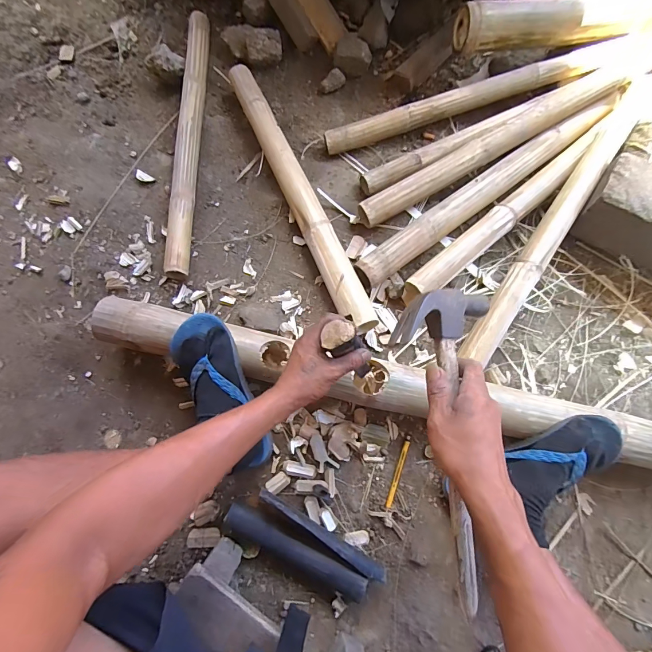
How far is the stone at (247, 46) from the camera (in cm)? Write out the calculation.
Edge pixels: (221, 37), (282, 47)
Actual size: about 14.4 cm
Size in the image = sqrt((282 - 221)^2 + (47 - 37)^2) = 62 px
Focal length: about 350 px
Distance = focal length * actual size / size in the image = 350 * 14.4 / 62 = 81.3 cm
